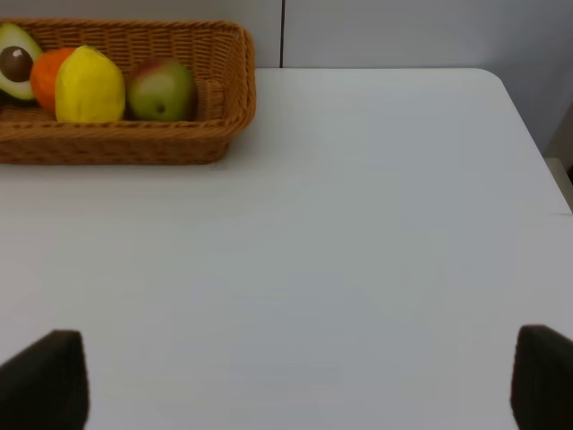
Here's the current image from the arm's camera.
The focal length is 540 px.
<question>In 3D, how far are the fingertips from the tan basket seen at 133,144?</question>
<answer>The tan basket seen at 133,144 is 44.1 centimeters away.</answer>
